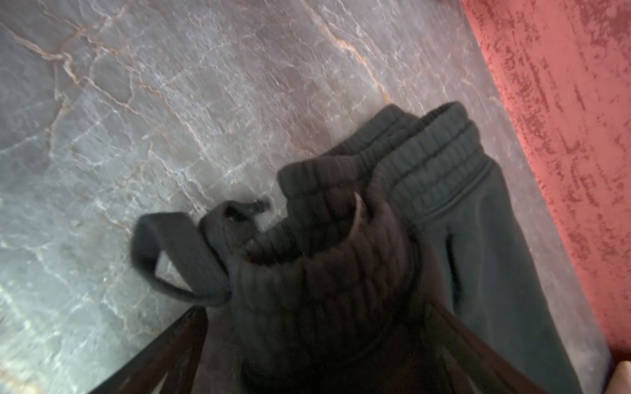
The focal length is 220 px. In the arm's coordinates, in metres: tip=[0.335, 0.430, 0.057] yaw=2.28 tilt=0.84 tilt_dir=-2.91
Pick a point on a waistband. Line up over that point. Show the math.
Waistband: pixel (426, 153)
Going straight down, the gripper lands at: (277, 299)
Gap right in the picture ≈ 0.071 m
Gap up in the picture ≈ 0.078 m
Picture right, in the arm's axes = (cos(yaw), sin(yaw)) = (cos(2.28), sin(2.28)) = (-0.651, 0.759)
Picture up, in the arm's axes = (-sin(yaw), cos(yaw)) = (-0.759, -0.651)
Move = gap right * picture right + gap up * picture up = 0.071 * (-0.651, 0.759) + 0.078 * (-0.759, -0.651) = (-0.105, 0.003) m
Target = tip + move = (0.335, 0.430) + (-0.105, 0.003) = (0.230, 0.433) m
Length of the move = sqrt((-0.105)^2 + 0.003^2) = 0.105 m
Lined up before moving (within 0.02 m)? 0.105 >= 0.02, so no
